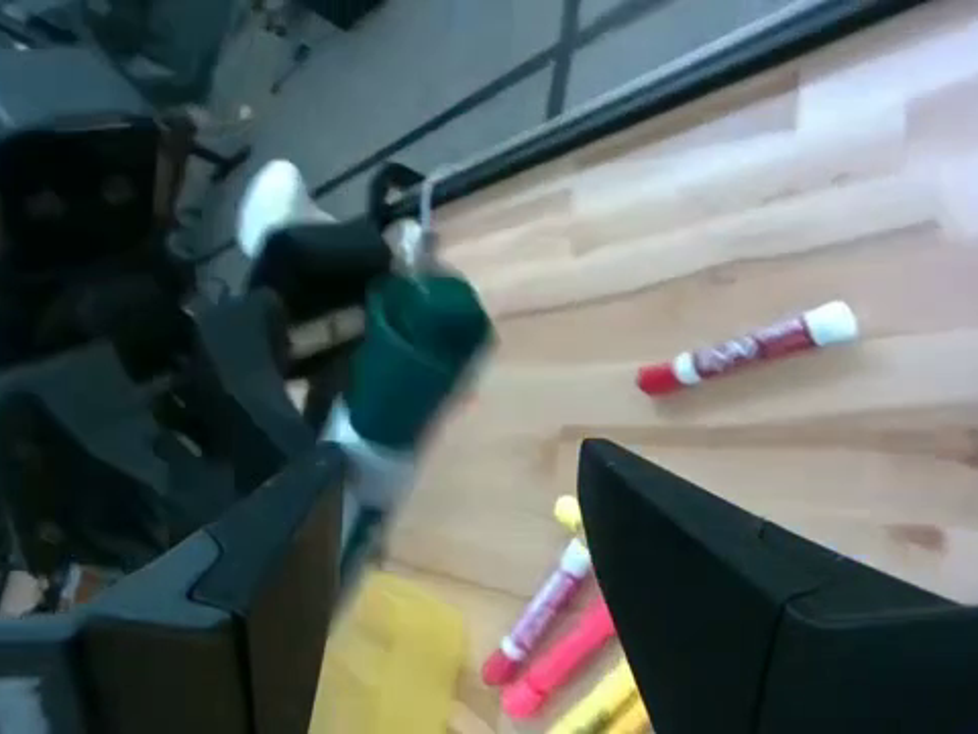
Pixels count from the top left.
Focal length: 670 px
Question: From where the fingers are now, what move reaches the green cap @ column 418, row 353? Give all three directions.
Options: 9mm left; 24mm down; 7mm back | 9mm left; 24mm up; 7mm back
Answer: 9mm left; 24mm up; 7mm back

